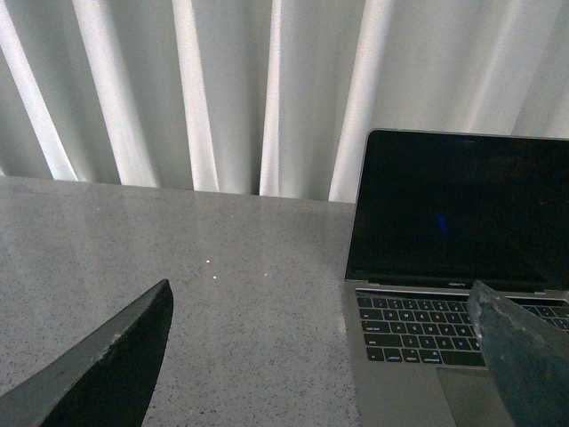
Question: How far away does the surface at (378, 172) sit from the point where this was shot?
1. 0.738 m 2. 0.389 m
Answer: 2

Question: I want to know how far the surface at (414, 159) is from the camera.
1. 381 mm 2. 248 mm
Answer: 1

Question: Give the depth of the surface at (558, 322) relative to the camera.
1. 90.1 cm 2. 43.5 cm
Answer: 2

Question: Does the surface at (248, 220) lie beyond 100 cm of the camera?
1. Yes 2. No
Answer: 2

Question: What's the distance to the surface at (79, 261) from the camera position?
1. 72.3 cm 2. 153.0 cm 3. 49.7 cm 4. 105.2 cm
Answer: 3

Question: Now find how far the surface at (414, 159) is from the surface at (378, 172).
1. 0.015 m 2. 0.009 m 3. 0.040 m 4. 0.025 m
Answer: 3

